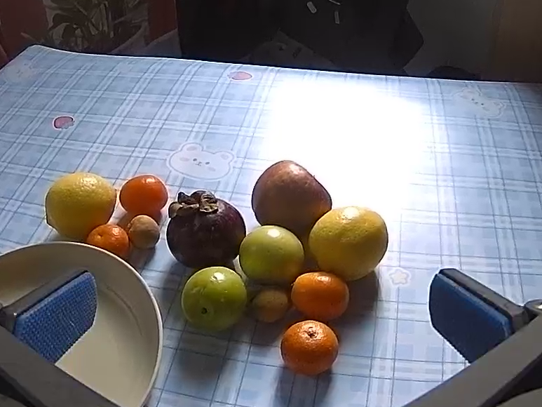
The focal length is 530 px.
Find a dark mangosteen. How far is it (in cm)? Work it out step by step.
Position in the image: (206, 230)
Opposite edges: (168, 212), (238, 252)
Span in pixels = sqrt((238 - 168)^2 + (252 - 212)^2) = 81 px
Actual span: about 6.0 cm
Distance = focal length * actual span / span in pixels = 530 * 6.0 / 81 = 39.3 cm
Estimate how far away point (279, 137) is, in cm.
53.4
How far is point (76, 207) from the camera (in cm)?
41.3
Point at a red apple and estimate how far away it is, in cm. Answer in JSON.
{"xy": [290, 197], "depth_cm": 39.3}
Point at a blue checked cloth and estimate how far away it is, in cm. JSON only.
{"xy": [510, 172], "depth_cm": 46.7}
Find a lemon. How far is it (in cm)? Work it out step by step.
Position in the image: (80, 204)
Opposite edges: (60, 176), (96, 227)
Span in pixels = sqrt((96 - 60)^2 + (227 - 176)^2) = 62 px
Actual span: about 5.2 cm
Distance = focal length * actual span / span in pixels = 530 * 5.2 / 62 = 44.5 cm
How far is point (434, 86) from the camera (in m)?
0.597
